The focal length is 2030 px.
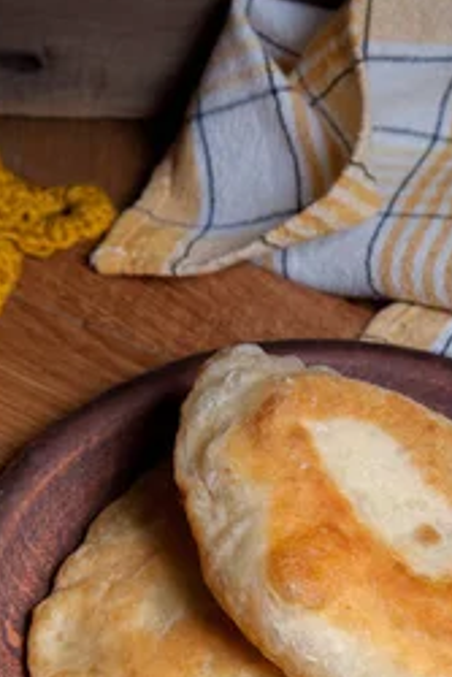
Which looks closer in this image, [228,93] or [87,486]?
[87,486]

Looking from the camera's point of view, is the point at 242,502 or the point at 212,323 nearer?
the point at 242,502

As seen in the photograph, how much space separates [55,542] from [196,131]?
0.26m

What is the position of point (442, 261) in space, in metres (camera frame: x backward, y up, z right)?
(-0.88, 0.03, 0.09)

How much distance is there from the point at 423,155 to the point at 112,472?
0.80ft

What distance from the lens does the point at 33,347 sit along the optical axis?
878 mm

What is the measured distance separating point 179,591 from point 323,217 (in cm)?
25

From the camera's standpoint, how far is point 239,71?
942 mm

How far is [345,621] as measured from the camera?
65cm

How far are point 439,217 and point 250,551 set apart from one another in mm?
280

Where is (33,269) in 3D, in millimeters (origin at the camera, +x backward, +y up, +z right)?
(-913, 31, -86)

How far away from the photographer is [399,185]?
0.92 meters

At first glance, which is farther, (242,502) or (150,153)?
(150,153)

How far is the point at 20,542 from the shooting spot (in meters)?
0.75

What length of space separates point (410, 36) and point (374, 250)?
0.36 ft

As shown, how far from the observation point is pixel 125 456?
0.78 metres

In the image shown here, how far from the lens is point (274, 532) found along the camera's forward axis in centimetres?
67

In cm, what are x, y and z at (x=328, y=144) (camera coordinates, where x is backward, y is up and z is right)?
(-93, 9, 5)

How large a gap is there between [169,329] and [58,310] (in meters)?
0.05

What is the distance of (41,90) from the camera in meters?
1.02

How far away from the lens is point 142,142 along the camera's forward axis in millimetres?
1011
